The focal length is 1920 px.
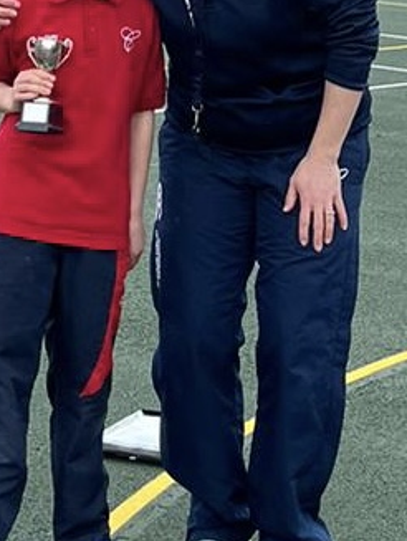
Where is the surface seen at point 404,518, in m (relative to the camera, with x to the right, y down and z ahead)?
(0.56, 0.69, 5.41)

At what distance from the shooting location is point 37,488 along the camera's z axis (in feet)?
18.4

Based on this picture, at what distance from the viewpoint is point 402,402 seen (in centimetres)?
647

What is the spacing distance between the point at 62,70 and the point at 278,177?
0.59 metres

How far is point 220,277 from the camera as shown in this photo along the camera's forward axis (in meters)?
4.71

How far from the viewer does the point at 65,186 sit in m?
4.51

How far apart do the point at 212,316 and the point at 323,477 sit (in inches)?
19.4

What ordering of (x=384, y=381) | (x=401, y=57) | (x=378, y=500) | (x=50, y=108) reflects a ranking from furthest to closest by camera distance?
(x=401, y=57)
(x=384, y=381)
(x=378, y=500)
(x=50, y=108)

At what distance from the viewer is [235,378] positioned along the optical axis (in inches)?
190

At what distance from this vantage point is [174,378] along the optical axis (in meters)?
4.80

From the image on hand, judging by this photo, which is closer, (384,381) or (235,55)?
(235,55)

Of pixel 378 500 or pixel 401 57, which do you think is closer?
pixel 378 500

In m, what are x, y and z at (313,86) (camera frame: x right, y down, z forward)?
(0.26, -0.44, 4.60)

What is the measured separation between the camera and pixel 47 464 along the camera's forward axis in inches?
230

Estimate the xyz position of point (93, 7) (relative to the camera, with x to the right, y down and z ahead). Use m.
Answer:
(-0.26, -0.61, 4.46)

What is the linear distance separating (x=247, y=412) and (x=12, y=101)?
224cm

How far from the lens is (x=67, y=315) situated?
4595mm

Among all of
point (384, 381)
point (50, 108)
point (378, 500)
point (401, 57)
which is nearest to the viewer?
point (50, 108)

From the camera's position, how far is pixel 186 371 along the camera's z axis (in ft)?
15.7

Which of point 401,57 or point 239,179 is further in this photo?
point 401,57

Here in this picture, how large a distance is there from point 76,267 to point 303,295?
550 millimetres

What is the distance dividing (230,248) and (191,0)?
62cm

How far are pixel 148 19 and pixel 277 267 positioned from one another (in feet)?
2.21
